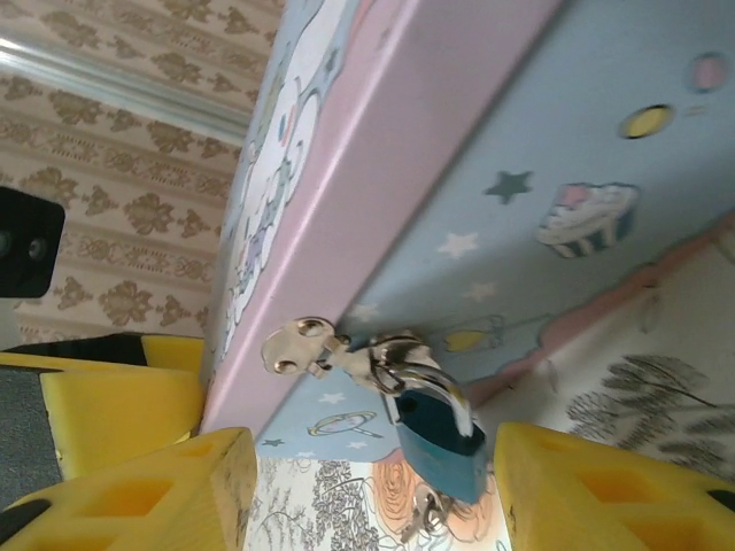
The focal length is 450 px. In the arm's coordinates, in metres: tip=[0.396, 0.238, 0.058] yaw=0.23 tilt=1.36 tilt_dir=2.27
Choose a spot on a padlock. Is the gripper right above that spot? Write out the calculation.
Padlock: at (442, 448)
Where the gripper would land: (471, 456)
Gap right in the image: about -0.007 m
Gap up in the image: about 0.003 m
Image right, in the arm's axes = (cos(yaw), sin(yaw)) = (cos(0.23), sin(0.23)) = (0.974, 0.228)
Image up, in the arm's axes = (-sin(yaw), cos(yaw)) = (-0.228, 0.974)
Move = gap right * image right + gap up * image up = -0.007 * (0.974, 0.228) + 0.003 * (-0.228, 0.974) = (-0.008, 0.001) m
Goal = tip + move = (0.396, 0.238) + (-0.008, 0.001) = (0.388, 0.239) m
Length of the move = sqrt((-0.008)^2 + 0.001^2) = 0.008 m
Lined up (within 0.02 m)? 0.008 < 0.02, so yes
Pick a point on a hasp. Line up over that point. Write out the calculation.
Hasp: at (304, 344)
Where the gripper would land: (471, 456)
Gap right in the image: about 0.007 m (measured in the arm's xy plane; from this camera angle, the point appears left of the landing spot)
Gap up in the image: about 0.016 m
Image right, in the arm's axes = (cos(yaw), sin(yaw)) = (cos(0.23), sin(0.23)) = (0.974, 0.228)
Image up, in the arm's axes = (-sin(yaw), cos(yaw)) = (-0.228, 0.974)
Move = gap right * image right + gap up * image up = 0.007 * (0.974, 0.228) + 0.016 * (-0.228, 0.974) = (0.003, 0.017) m
Goal = tip + move = (0.396, 0.238) + (0.003, 0.017) = (0.399, 0.255) m
Length of the move = sqrt(0.003^2 + 0.017^2) = 0.017 m
Lined up before the move (within 0.02 m)? 0.017 < 0.02, so yes
